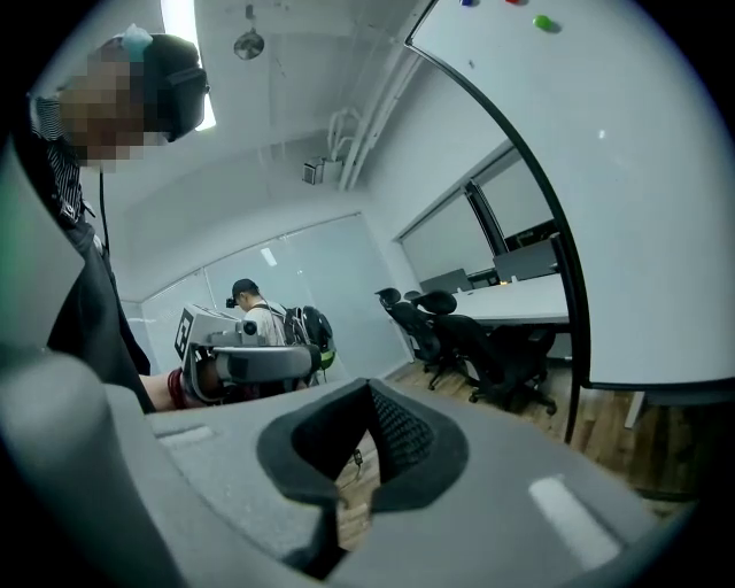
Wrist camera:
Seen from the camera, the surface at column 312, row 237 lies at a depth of 233 cm.
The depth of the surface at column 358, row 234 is 253 cm.
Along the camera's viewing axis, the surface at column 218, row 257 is 192 cm out.
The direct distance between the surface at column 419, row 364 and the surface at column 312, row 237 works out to 235 cm.
